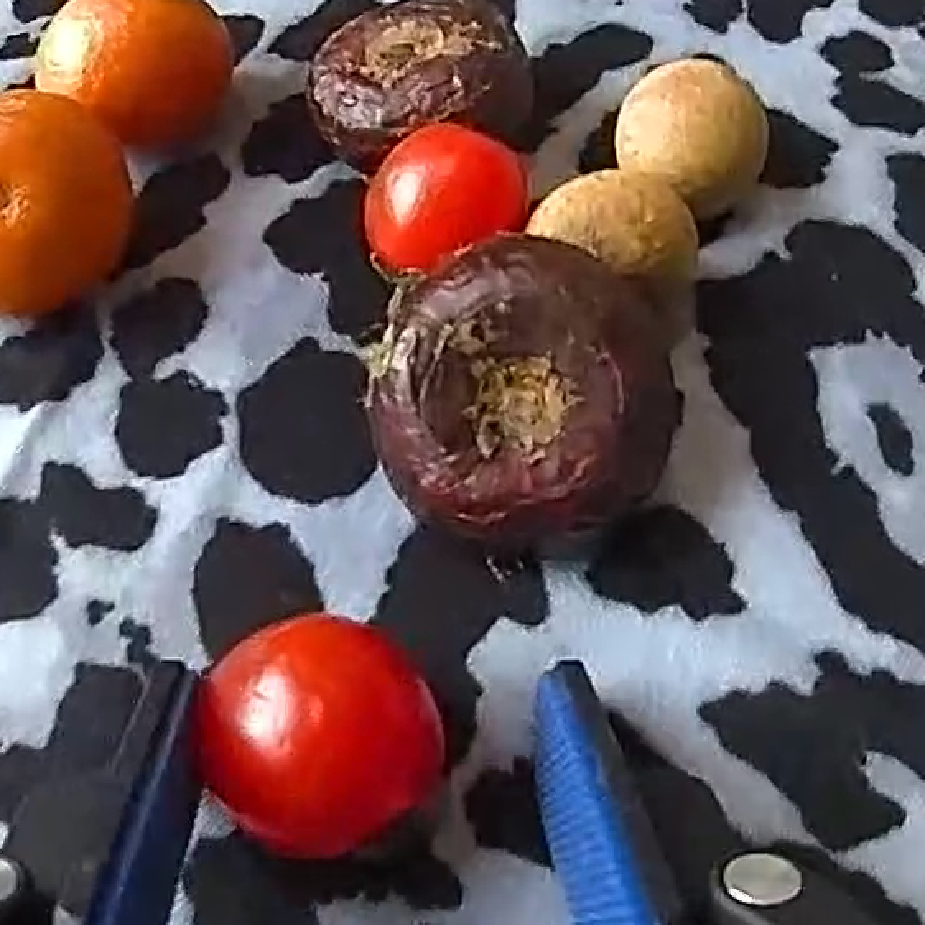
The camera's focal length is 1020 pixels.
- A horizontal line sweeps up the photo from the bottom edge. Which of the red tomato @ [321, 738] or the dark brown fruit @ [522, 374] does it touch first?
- The red tomato.
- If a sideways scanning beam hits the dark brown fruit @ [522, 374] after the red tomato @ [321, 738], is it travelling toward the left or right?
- Right.
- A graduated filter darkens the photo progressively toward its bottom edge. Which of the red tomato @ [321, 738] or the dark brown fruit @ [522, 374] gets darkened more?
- The red tomato.
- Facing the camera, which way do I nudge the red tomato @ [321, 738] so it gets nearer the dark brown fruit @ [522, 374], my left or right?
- Left.
